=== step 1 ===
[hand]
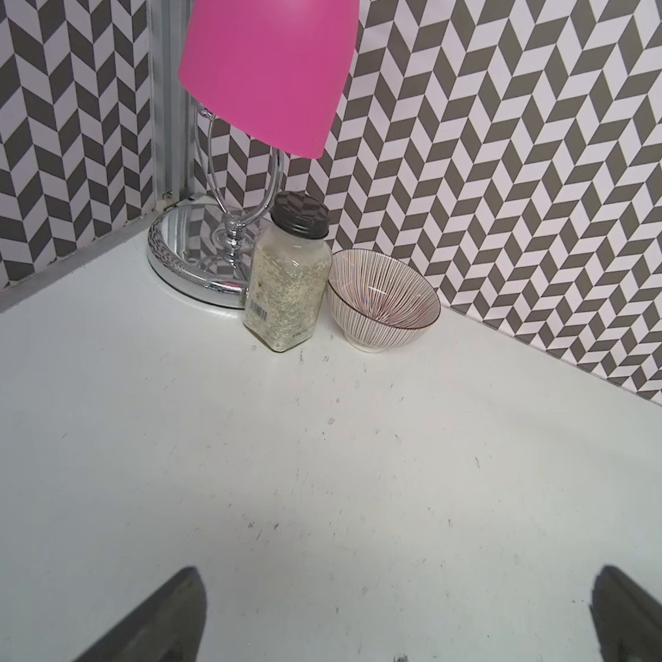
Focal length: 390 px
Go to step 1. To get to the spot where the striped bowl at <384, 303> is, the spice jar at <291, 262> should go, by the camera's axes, 68 millimeters right, 10 millimeters down and 126 millimeters forward.
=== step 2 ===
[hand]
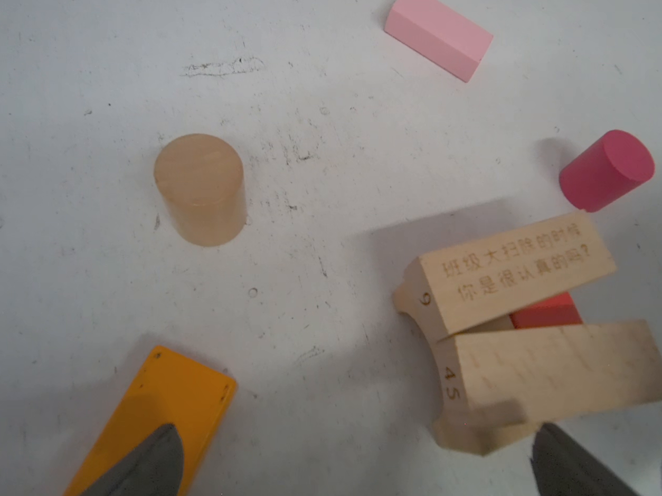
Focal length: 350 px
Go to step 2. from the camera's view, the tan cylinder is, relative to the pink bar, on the left.
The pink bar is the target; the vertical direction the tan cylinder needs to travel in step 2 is up.
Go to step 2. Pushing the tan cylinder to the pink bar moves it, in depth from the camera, farther
